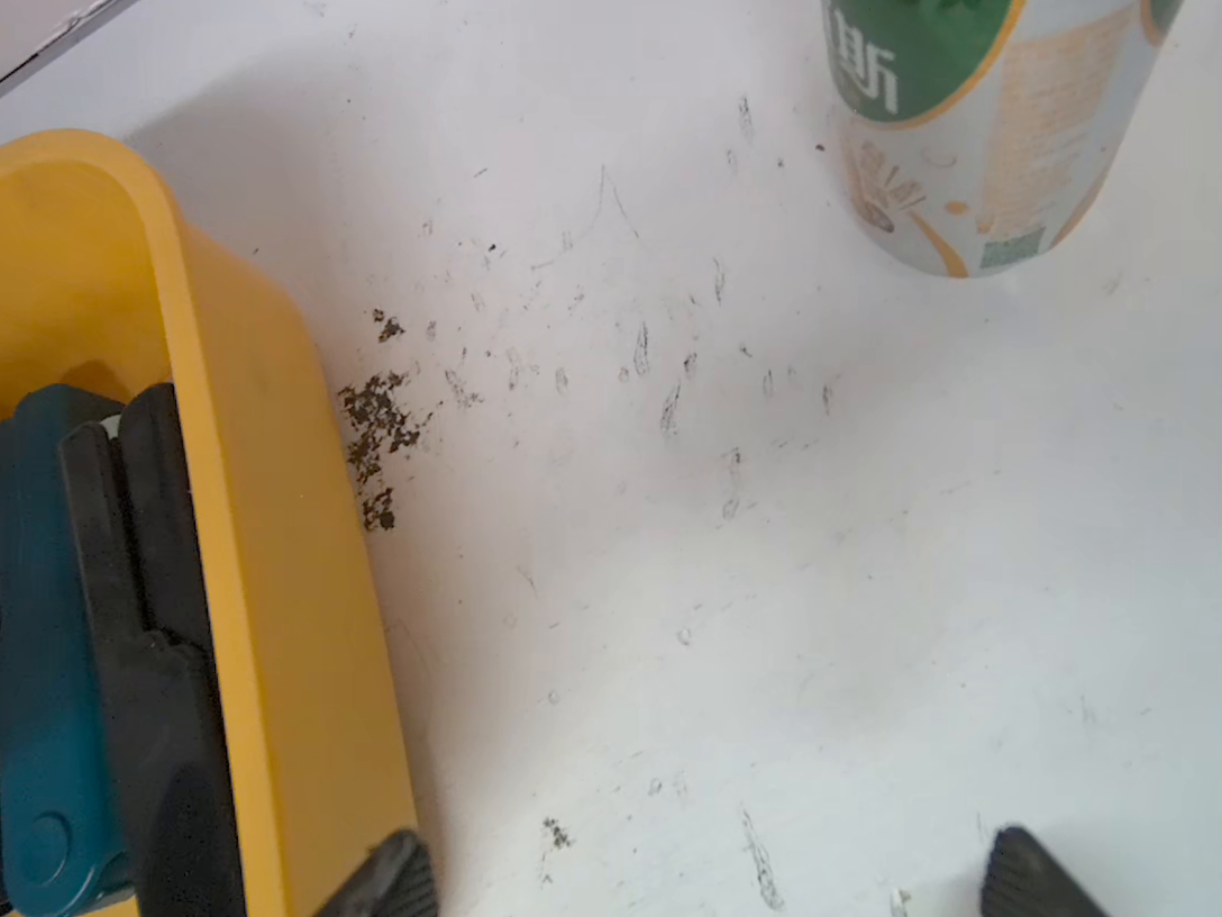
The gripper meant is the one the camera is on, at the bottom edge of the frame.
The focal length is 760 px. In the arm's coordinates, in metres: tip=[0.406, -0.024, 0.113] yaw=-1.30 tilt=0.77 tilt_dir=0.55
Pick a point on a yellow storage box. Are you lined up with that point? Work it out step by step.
Yellow storage box: at (36, 274)
Where the gripper would land, going straight down: (819, 767)
Gap right in the image ≈ -0.215 m
Gap up in the image ≈ 0.123 m
Image right, in the arm's axes = (cos(yaw), sin(yaw)) = (cos(-1.30), sin(-1.30)) = (0.267, -0.964)
Image up, in the arm's axes = (-sin(yaw), cos(yaw)) = (0.964, 0.267)
Move = gap right · image right + gap up · image up = -0.215 · (0.267, -0.964) + 0.123 · (0.964, 0.267) = (0.061, 0.240) m
Goal = tip + move = (0.406, -0.024) + (0.061, 0.240) = (0.467, 0.216) m
Distance to move = √(0.061² + 0.240²) = 0.248 m
Lined up (within 0.02 m)? 0.248 ≥ 0.02, so no
